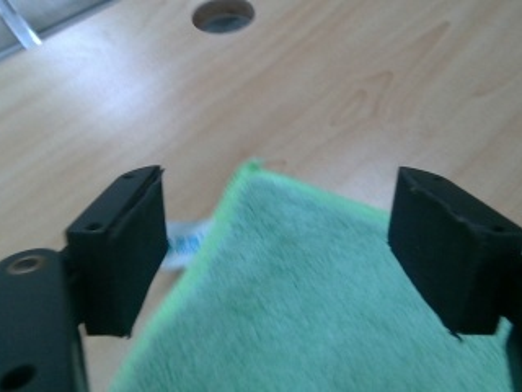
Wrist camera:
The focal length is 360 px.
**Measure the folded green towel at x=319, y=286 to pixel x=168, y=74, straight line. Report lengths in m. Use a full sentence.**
The vector from the folded green towel at x=319, y=286 to pixel x=168, y=74 has a length of 0.173 m.

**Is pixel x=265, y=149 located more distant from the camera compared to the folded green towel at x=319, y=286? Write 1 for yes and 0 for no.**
1

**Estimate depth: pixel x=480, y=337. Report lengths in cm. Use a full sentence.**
In this image, the depth of pixel x=480, y=337 is roughly 14.4 cm.

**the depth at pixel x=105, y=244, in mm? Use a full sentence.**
The depth of pixel x=105, y=244 is 70 mm.

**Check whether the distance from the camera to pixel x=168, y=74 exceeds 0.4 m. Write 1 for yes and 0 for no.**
0

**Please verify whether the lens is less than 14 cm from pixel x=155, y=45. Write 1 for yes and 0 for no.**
0

